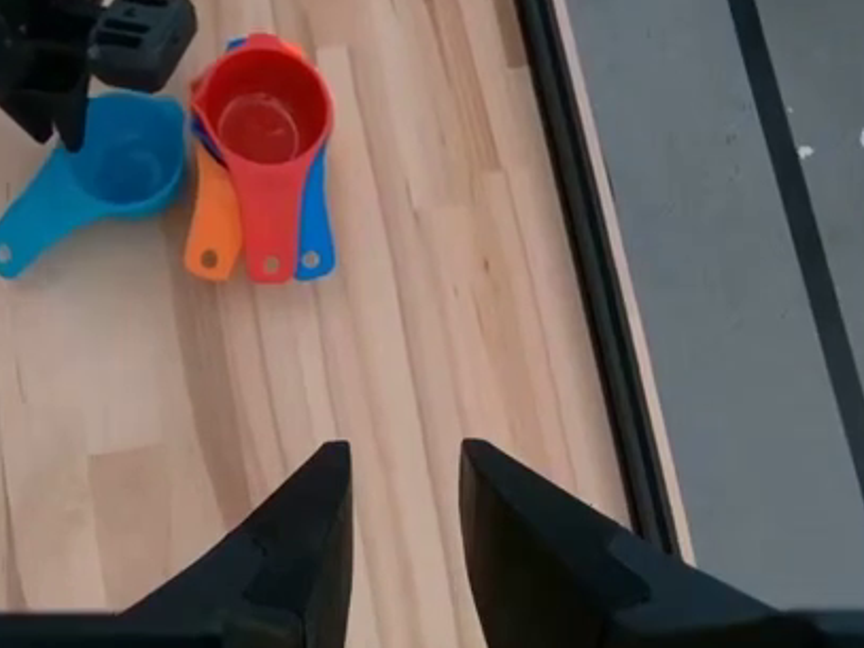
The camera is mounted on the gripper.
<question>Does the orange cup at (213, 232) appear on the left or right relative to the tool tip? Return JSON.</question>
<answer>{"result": "left"}</answer>
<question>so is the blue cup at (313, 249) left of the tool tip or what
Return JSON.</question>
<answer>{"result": true}</answer>
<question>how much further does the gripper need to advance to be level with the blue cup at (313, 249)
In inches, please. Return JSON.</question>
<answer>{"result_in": 12.1}</answer>
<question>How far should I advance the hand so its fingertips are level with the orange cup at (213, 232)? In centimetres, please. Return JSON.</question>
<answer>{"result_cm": 30.1}</answer>
